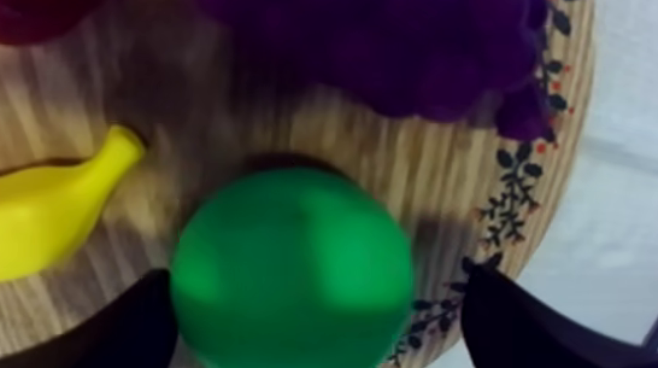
By my estimate, the banana at (x=7, y=214) is 119 millimetres from the camera.
Weighing pixel (x=513, y=60) against pixel (x=580, y=117) for camera distance, the nearer is pixel (x=513, y=60).
From where the picture was taken, the round wooden board at (x=212, y=114) is about 146 millimetres away.
